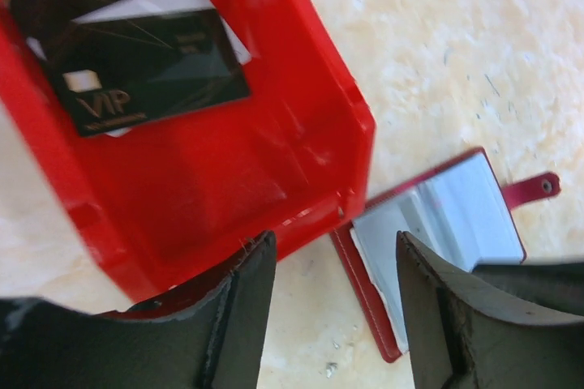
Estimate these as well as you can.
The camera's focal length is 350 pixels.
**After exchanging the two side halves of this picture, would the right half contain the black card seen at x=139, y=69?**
Yes.

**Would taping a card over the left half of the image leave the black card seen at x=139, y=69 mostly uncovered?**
No.

